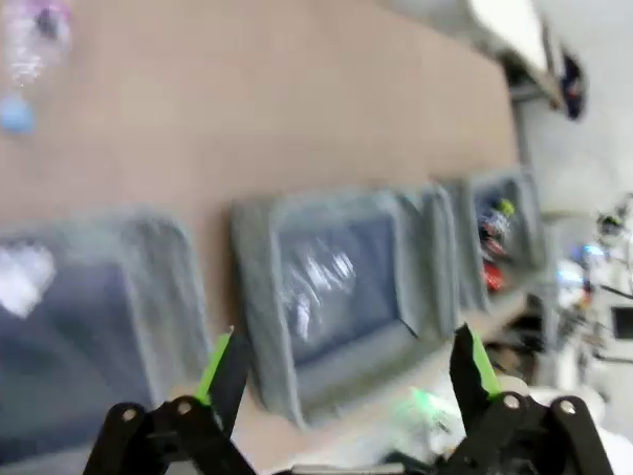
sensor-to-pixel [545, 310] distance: 1590 mm
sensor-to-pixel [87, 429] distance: 267 mm
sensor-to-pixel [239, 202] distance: 376 mm
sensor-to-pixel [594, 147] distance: 2624 mm
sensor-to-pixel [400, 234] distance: 519 mm
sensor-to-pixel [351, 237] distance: 468 mm
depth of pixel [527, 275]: 704 mm
